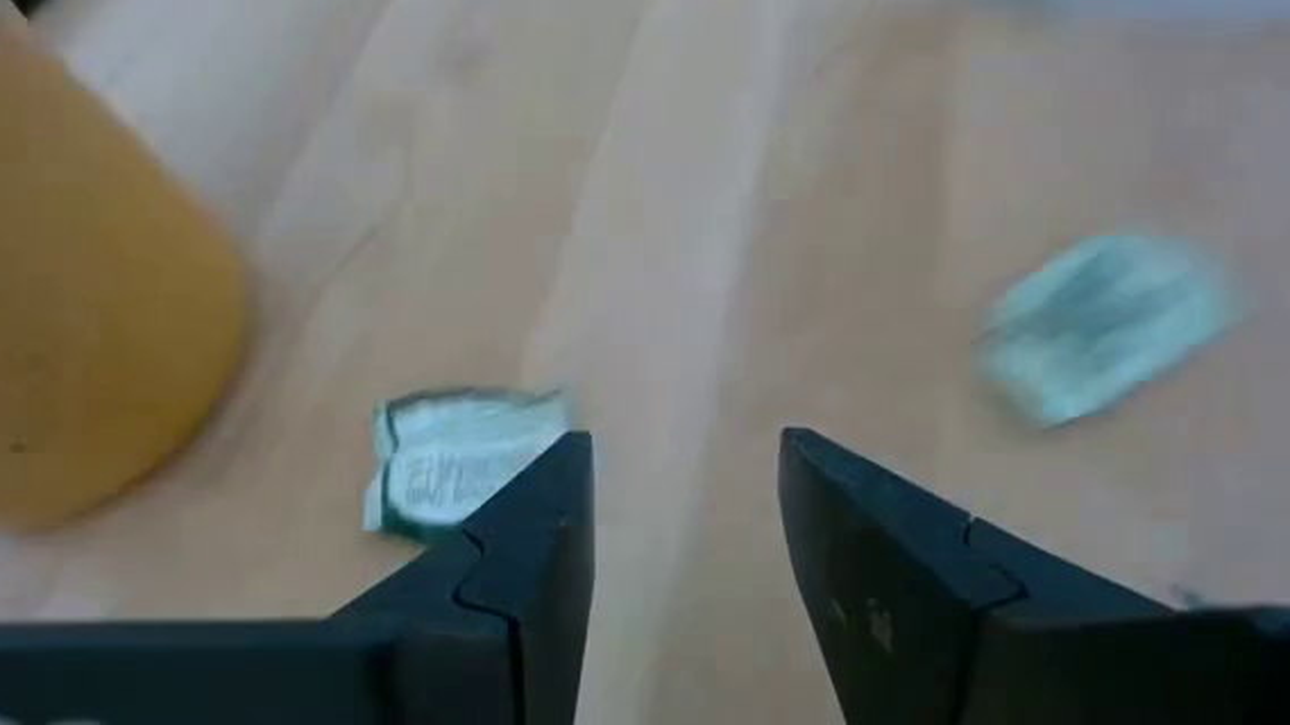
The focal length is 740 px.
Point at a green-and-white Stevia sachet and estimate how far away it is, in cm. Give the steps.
Pixel: (1123, 304)
Edges: (1061, 256), (1140, 381)
Size in the image = sqrt((1140 - 1061)**2 + (381 - 256)**2) = 148 px
Actual size ~ 3.2 cm
Depth = focal length * actual size / size in the image = 740 * 3.2 / 148 = 16.0 cm
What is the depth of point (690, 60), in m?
0.219
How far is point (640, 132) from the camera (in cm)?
20.8
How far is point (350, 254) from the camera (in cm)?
20.3
